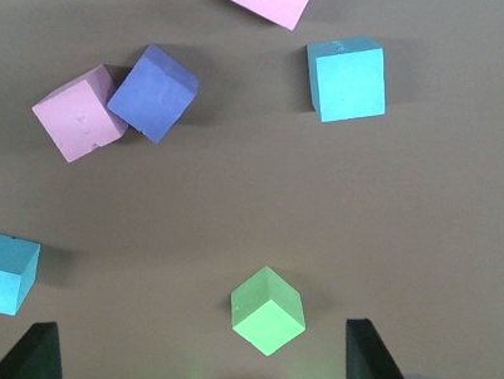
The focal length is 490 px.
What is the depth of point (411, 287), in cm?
59.1
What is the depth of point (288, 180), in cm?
53.3
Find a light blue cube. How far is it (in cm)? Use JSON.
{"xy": [0, 267], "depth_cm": 51.9}
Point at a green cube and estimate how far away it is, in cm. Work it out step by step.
Position in the image: (265, 305)
Endpoints: (241, 286), (292, 338)
Apparent span = √((292 − 241)² + (338 − 286)²) = 73 px
Actual span ≈ 8.2 cm
Depth = focal length × actual span / apparent span = 490 × 8.2 / 73 = 55.0 cm
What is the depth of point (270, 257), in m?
0.573
